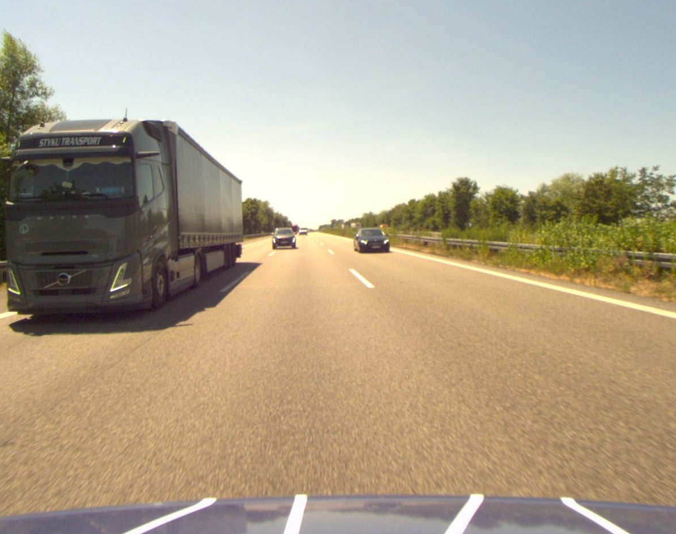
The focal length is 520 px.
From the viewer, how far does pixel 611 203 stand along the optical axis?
53.1 metres

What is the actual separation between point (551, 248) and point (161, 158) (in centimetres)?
1210

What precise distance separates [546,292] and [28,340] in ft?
34.7

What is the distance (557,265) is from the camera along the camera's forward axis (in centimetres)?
1563

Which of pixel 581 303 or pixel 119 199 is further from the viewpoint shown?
pixel 581 303

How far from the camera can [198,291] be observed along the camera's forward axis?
13.9 m

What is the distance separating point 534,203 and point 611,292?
61.5 meters

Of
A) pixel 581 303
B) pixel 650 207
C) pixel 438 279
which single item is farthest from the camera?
pixel 650 207

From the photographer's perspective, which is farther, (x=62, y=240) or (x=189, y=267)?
(x=189, y=267)

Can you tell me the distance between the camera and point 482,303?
36.0ft

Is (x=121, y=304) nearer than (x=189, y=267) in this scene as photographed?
Yes

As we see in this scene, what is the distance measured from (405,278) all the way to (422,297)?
14.4ft

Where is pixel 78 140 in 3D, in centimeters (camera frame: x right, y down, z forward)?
(-474, -229, 897)

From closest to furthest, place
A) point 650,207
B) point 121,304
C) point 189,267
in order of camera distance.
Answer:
point 121,304 < point 189,267 < point 650,207

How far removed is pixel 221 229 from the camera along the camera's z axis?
18123mm

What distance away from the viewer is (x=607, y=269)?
44.2 feet

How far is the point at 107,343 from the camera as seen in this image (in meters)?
7.78

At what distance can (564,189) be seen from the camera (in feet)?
240

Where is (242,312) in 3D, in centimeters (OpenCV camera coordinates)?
(-198, 90, 1043)

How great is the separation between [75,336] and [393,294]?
23.4ft

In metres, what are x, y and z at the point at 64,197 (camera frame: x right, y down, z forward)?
(-5.56, -1.41, 10.04)

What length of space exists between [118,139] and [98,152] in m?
0.44

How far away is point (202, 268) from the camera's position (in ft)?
47.6
